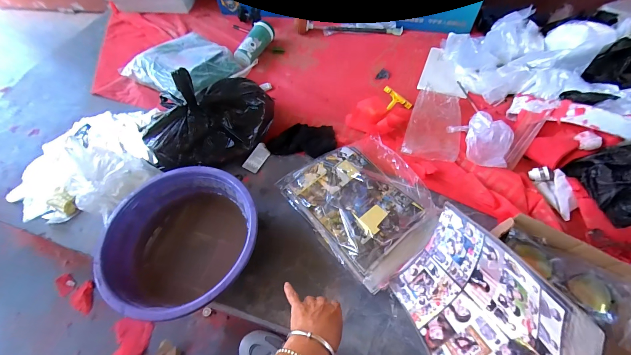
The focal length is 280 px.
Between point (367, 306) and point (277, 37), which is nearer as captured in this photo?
point (367, 306)

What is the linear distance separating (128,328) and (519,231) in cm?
85.0

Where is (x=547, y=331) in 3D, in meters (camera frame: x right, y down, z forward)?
(0.227, 0.151, 0.275)

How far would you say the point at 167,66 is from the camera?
0.916 m

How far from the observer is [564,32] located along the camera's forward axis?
2.414ft

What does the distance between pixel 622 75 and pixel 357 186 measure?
69.4 centimetres

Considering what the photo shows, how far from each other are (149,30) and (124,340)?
1180 millimetres

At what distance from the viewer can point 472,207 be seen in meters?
0.602

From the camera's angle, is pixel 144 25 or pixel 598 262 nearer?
pixel 598 262

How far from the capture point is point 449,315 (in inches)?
15.73

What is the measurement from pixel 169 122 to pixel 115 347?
22.31 inches

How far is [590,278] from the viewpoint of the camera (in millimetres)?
386

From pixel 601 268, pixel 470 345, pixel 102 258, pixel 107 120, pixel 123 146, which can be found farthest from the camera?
pixel 107 120

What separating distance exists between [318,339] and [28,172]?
94.9cm

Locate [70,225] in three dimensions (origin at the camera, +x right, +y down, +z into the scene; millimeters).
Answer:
(-620, 121, 710)

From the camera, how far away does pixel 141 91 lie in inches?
37.87

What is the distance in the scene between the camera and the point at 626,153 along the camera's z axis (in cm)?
54.8

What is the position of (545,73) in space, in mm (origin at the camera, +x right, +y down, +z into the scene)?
(588, -267, 718)

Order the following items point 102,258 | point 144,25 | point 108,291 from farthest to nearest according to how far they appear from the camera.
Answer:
point 144,25, point 102,258, point 108,291

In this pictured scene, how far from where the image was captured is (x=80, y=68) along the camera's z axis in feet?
3.564

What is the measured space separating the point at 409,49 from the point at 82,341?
1.237 m

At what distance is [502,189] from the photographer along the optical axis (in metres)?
0.619

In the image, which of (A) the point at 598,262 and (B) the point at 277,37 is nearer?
(A) the point at 598,262
